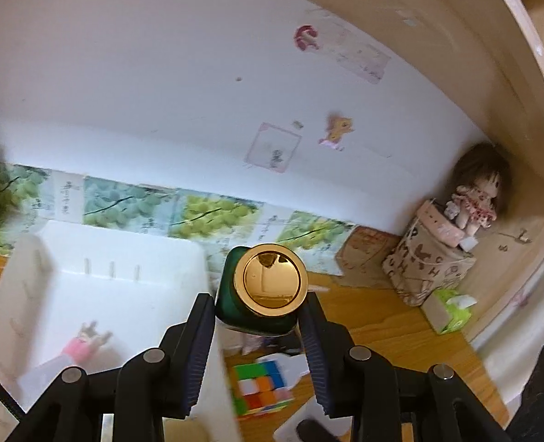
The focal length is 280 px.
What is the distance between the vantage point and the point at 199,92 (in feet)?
1.09

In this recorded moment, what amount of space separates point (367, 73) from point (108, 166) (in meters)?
0.40

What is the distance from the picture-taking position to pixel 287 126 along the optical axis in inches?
15.38

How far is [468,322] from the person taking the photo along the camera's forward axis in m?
0.55

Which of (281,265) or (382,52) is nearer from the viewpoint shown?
(281,265)

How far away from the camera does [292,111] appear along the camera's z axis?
1.240 feet

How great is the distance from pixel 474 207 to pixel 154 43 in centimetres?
63.3

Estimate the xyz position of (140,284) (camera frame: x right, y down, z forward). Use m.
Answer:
(-0.179, 0.086, 0.349)

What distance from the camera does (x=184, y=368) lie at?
0.233 feet

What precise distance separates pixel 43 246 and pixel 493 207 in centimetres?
80.0

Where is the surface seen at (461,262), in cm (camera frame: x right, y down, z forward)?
(41.4, 8.6, 51.1)

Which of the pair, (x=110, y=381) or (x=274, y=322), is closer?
(x=110, y=381)

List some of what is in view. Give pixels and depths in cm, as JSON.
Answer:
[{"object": "patterned bag", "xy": [428, 270], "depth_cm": 52.6}, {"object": "white bin", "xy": [37, 251], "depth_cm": 26.6}, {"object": "colour cube", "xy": [261, 387], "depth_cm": 27.3}, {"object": "gold cap", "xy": [269, 289], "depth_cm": 10.4}]

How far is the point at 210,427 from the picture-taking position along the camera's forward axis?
0.20 metres

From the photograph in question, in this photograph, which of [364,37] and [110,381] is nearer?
[110,381]

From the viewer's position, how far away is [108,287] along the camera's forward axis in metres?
0.32

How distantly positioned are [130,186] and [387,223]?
48.3 centimetres

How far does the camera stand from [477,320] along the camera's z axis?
53.1 cm
